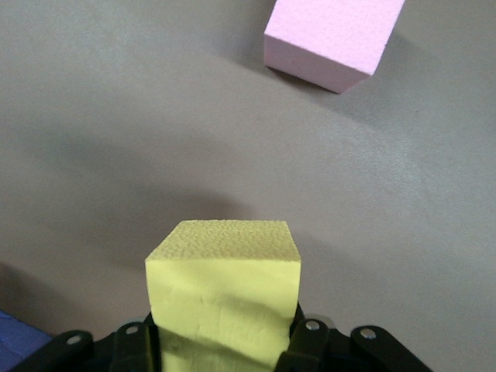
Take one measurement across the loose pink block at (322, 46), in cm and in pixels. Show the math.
True size ≈ 6.5 cm
Endpoints: (263, 46), (385, 46)
Apparent size = 385 − 263 = 122 px
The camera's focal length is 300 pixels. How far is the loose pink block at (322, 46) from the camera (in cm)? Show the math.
Depth = focal length × true size / apparent size = 300 × 6.5 / 122 = 16.0 cm
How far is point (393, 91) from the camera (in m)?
0.214
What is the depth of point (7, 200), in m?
0.228
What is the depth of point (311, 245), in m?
0.230
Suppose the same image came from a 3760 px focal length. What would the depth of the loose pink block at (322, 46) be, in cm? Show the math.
Depth = focal length × true size / apparent size = 3760 × 6.5 / 122 = 200.3 cm
